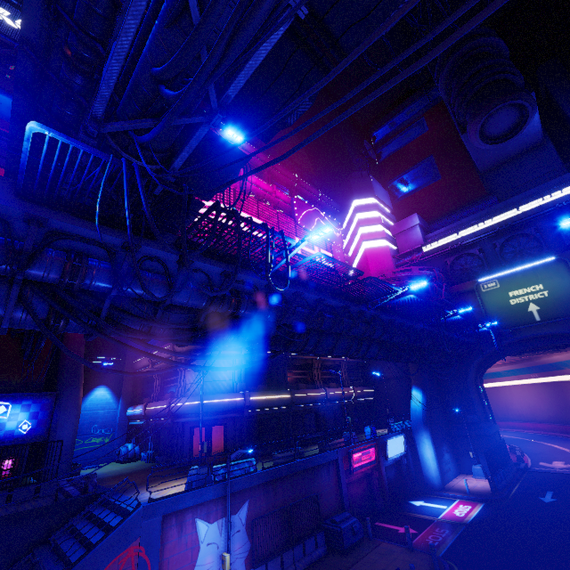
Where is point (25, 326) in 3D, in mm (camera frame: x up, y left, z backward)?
(-1104, 6921, -7598)

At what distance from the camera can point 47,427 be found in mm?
19344

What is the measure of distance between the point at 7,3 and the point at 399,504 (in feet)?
186

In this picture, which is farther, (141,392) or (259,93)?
(141,392)

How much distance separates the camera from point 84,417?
26.0 m

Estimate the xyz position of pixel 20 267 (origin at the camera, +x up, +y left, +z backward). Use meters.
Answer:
(0.40, 6.04, -6.52)

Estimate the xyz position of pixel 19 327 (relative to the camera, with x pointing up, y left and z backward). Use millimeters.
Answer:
(-1124, 7062, -7570)

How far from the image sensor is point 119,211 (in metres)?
6.81

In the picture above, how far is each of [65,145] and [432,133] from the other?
179 ft

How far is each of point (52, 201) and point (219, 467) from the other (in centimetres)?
1427

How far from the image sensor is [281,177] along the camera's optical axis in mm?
37750

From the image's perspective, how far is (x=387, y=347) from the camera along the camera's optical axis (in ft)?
65.1

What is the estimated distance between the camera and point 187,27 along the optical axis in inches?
201

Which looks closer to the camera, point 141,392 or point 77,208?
point 77,208

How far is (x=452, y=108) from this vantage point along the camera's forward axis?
35781 mm

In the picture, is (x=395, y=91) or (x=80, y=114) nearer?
(x=80, y=114)

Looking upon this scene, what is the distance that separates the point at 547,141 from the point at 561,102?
4.50 metres

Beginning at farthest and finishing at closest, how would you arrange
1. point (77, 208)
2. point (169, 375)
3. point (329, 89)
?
point (329, 89), point (169, 375), point (77, 208)

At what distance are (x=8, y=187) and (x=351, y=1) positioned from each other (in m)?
10.7

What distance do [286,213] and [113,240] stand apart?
101 ft

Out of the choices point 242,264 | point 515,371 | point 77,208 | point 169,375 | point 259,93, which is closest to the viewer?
point 77,208

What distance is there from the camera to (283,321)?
482 inches

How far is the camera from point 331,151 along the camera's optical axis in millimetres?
57875
